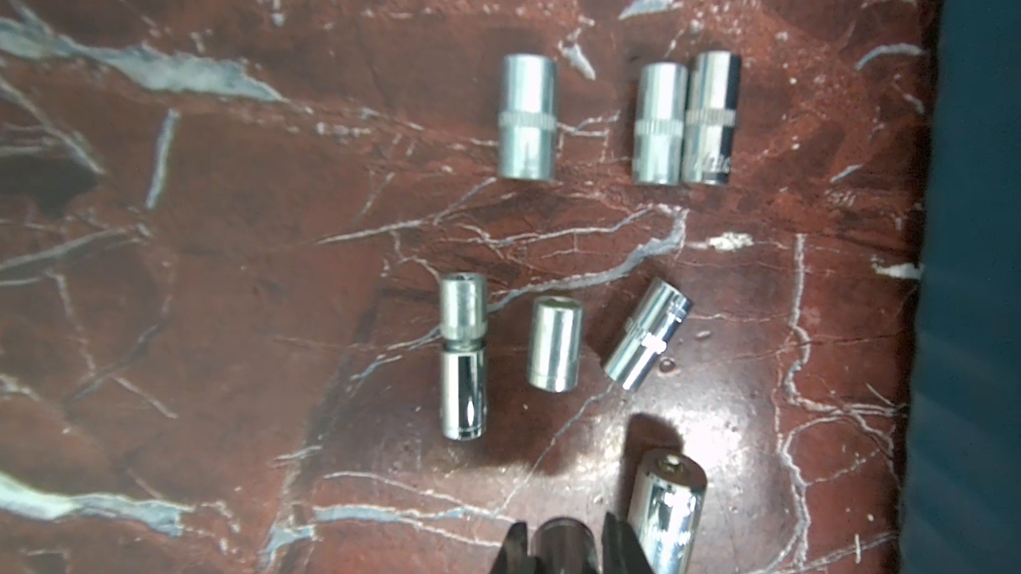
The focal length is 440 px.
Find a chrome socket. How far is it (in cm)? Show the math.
Position in the image: (668, 499)
Endpoints: (629, 508), (697, 524)
Apparent size = √((697 − 629)² + (524 − 508)²) = 70 px
True size ≈ 1.7 cm
Depth = focal length × true size ÷ apparent size = 440 × 1.7 ÷ 70 = 10.7 cm
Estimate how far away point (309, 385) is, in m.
0.112
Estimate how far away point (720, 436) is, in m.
0.124
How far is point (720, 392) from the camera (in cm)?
12.1
